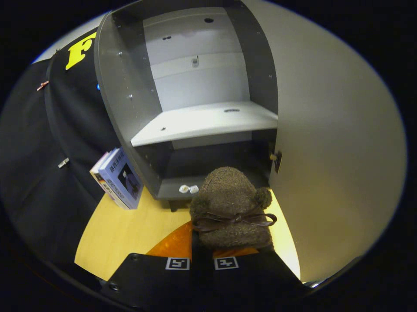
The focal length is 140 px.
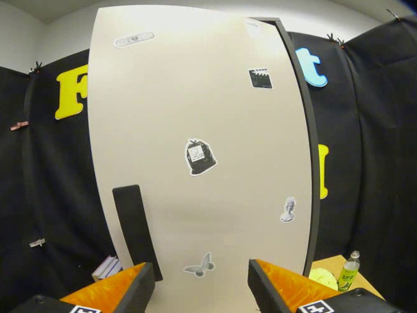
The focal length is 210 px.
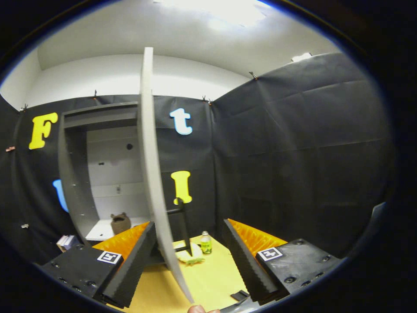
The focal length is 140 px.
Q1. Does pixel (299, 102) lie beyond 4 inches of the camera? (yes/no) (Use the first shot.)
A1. Yes

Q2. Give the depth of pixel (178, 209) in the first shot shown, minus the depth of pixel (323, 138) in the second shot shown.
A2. -16 inches

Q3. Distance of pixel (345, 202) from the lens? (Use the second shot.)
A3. 35 inches

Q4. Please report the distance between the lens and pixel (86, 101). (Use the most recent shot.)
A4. 28 inches

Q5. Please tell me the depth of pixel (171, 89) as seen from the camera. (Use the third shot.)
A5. 45 inches

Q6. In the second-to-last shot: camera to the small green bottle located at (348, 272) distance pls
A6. 18 inches

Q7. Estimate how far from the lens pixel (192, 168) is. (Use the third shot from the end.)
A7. 19 inches

